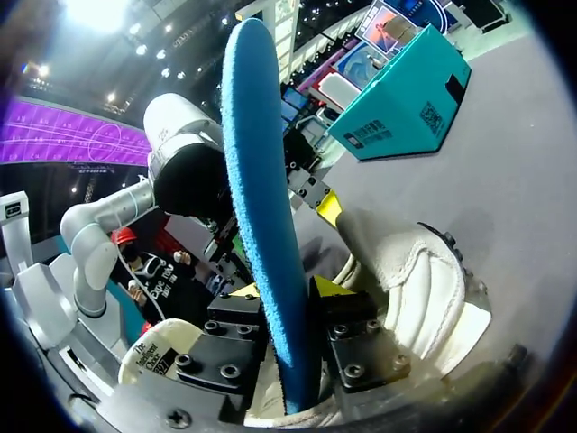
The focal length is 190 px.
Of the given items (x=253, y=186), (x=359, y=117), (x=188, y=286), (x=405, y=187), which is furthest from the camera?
(x=188, y=286)

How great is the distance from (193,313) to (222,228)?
4.095ft

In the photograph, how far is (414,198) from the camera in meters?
0.229

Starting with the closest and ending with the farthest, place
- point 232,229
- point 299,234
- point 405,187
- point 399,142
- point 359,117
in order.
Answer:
1. point 232,229
2. point 405,187
3. point 399,142
4. point 359,117
5. point 299,234

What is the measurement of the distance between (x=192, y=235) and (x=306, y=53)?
26.777ft

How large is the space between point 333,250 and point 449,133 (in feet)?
0.984

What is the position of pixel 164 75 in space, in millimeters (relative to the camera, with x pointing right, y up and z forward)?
(-3934, 4057, 3805)

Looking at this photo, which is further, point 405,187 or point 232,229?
point 405,187

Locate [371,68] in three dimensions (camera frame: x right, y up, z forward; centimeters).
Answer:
(304.0, 533.9, 542.7)

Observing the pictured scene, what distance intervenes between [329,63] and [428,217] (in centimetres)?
849.3

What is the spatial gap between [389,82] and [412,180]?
15.5 cm

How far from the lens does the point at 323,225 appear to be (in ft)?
1.590

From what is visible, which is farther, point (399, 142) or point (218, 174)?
point (399, 142)

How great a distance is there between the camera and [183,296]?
41.49 inches

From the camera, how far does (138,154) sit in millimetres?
5139

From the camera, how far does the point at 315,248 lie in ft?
1.388

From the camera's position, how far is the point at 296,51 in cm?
610.6

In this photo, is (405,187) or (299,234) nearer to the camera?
(405,187)

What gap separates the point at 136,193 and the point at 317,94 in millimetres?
7833

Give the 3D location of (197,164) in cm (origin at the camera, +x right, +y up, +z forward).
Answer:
(-7.5, 3.4, 13.6)

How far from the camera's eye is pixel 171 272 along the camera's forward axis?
111.1 centimetres

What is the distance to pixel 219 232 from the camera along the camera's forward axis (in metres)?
0.185

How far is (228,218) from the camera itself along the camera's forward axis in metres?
0.188
